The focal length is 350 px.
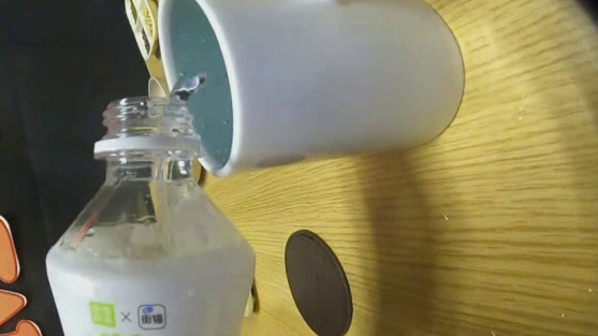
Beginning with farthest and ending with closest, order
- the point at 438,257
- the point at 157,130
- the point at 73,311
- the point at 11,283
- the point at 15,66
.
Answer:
the point at 15,66
the point at 11,283
the point at 438,257
the point at 157,130
the point at 73,311

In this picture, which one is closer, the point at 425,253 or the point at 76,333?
the point at 76,333

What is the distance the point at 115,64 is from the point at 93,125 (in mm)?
173

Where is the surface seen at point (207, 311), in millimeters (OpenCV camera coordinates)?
(-20, 40, 76)

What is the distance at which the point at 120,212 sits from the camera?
0.260 feet

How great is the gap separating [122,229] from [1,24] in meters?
0.93

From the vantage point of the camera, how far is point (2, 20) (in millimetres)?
584

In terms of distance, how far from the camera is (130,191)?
84 millimetres

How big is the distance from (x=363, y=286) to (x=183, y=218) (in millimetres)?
183

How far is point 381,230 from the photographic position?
0.696ft

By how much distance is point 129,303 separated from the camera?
0.215 feet

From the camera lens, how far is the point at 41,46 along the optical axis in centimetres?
61.0

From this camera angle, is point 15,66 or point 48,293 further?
point 15,66

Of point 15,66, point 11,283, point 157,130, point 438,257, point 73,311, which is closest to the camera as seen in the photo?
point 73,311

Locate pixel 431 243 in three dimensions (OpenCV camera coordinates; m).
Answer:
(0.074, 0.040, 0.177)

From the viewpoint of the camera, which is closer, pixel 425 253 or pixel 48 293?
pixel 425 253

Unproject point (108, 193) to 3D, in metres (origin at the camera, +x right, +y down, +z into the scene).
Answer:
(-0.050, 0.007, 0.084)

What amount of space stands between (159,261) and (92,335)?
0.03 m

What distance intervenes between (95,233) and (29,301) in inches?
25.47

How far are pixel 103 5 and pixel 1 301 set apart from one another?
823 millimetres

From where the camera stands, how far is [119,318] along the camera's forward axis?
0.213ft

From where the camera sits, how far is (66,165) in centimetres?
57.1

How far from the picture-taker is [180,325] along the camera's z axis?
2.81 inches
